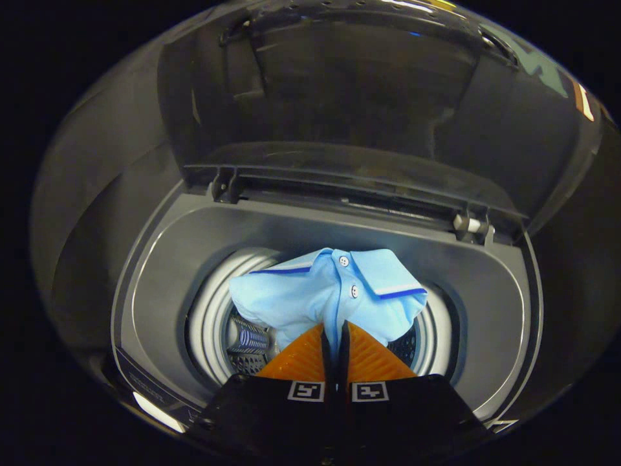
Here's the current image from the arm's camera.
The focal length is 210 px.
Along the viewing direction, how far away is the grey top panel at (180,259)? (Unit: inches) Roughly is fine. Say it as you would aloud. seven inches
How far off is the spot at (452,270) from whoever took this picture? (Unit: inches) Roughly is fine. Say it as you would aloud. seven inches
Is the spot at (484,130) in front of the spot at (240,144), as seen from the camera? yes
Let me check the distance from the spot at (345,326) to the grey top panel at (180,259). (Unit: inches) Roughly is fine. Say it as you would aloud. seven inches
